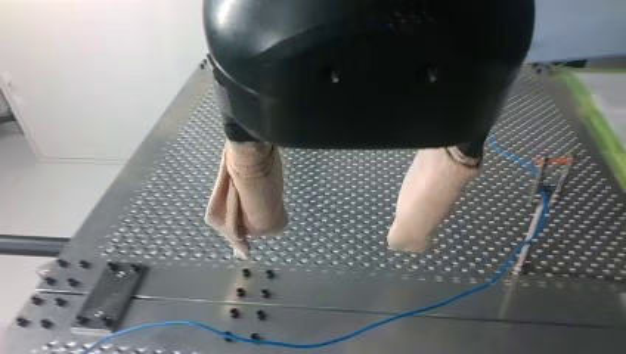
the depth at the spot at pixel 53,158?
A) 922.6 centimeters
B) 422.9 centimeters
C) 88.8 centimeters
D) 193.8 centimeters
D
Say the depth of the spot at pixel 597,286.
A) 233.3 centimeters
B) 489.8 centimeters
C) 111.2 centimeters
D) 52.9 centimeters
D
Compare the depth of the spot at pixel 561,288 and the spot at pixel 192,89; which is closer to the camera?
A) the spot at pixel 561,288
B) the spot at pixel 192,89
A
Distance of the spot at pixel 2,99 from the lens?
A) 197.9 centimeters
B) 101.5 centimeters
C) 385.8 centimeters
A
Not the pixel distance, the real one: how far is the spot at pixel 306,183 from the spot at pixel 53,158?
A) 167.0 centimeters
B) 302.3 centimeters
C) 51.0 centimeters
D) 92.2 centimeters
A
